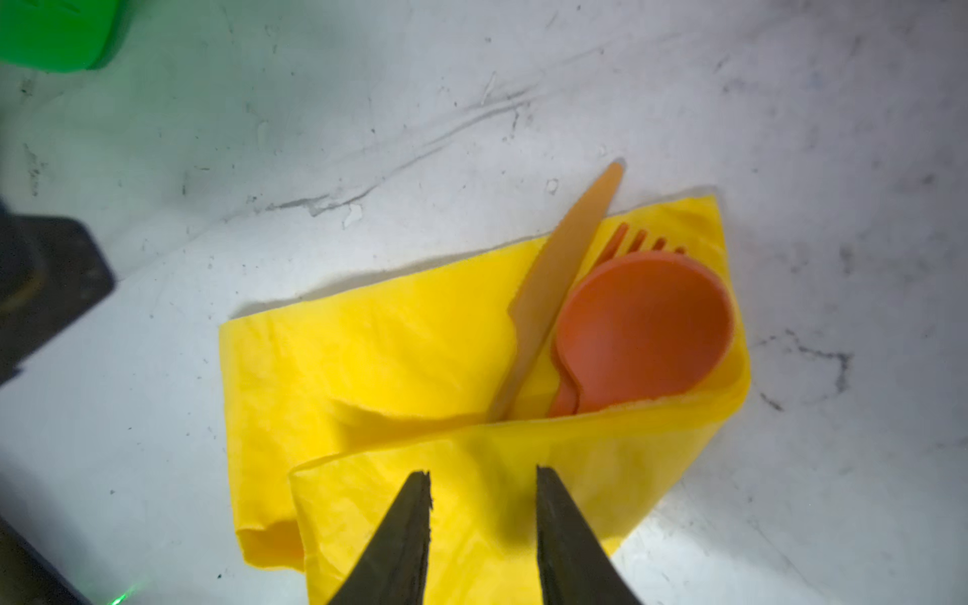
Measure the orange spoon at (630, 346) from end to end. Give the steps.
Actual span ≈ 4.9 cm
Endpoints: (583, 412), (694, 260)
Span in the image = √((694 - 583)² + (412 - 260)²) = 188 px
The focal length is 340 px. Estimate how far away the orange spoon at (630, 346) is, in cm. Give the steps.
Distance = focal length × actual span / span in the image = 340 × 4.9 / 188 = 8.9 cm
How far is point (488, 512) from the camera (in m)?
0.107
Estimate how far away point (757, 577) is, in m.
0.100
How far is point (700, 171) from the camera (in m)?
0.096
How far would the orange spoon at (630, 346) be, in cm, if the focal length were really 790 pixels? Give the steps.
Distance = focal length × actual span / span in the image = 790 × 4.9 / 188 = 20.6 cm
